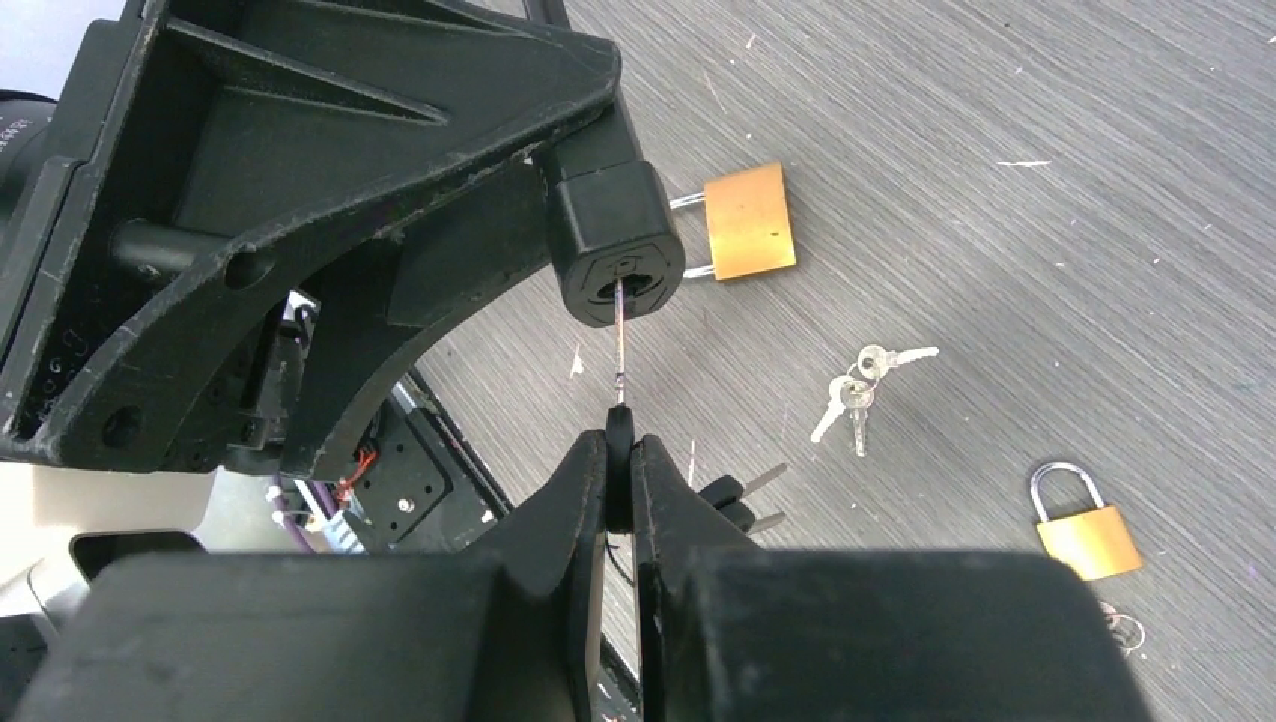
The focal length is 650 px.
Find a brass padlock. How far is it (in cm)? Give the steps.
Pixel: (1087, 540)
Edges: (1041, 541), (1111, 506)
Span in the image = √((1111 - 1041)² + (541 - 506)²) = 78 px
Physical span ≈ 3.6 cm
Distance = focal length · physical span / span in the image = 650 · 3.6 / 78 = 30.0 cm
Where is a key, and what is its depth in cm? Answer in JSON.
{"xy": [879, 360], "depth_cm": 37.2}
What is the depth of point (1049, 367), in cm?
34.4
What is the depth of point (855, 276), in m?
0.39
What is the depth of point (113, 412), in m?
0.11
